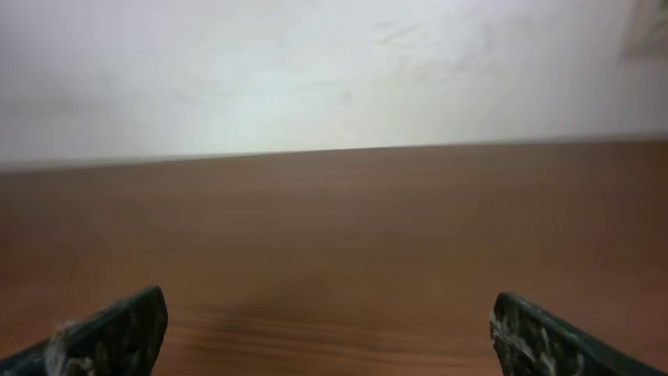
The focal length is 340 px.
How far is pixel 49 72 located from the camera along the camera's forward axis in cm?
65.8

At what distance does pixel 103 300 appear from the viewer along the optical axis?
0.366m

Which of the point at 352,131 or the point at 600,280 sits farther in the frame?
the point at 352,131

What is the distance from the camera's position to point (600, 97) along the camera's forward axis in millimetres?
527

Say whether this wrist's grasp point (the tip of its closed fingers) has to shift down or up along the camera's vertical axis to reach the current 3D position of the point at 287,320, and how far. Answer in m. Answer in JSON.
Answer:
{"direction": "down", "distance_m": 0.089}

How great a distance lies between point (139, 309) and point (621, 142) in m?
0.686

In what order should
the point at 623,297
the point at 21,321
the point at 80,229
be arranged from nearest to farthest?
the point at 623,297
the point at 21,321
the point at 80,229

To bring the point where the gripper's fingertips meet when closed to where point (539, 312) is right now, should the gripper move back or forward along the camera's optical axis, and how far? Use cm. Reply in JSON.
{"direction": "back", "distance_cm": 1.8}

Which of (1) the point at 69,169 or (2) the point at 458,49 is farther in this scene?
(1) the point at 69,169

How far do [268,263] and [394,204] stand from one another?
0.184 m

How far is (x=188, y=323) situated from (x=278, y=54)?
43.7 cm

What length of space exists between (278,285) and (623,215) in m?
0.395

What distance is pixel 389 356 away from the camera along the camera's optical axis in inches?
10.62

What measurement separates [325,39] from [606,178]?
45.6 centimetres

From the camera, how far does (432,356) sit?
0.867 feet

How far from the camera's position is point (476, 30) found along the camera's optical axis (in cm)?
51.1

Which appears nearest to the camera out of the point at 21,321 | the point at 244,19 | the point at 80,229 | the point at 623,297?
the point at 623,297

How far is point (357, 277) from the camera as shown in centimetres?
35.0

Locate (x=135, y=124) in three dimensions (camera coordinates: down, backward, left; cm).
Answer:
(-12.5, -68.2, 39.7)

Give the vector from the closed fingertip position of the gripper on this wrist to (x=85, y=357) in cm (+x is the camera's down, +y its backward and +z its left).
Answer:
(-0.2, 3.1, 4.7)

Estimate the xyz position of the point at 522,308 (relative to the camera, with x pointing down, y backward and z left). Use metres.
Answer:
(0.029, -0.081, -0.046)

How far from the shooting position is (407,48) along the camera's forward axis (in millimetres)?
538

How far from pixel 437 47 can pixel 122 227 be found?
1.808 feet

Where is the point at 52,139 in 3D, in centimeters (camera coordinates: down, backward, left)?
(-10.3, -73.3, 60.9)

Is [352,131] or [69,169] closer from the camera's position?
[352,131]

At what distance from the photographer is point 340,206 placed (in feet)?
1.545

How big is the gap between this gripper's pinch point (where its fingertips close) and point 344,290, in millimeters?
252
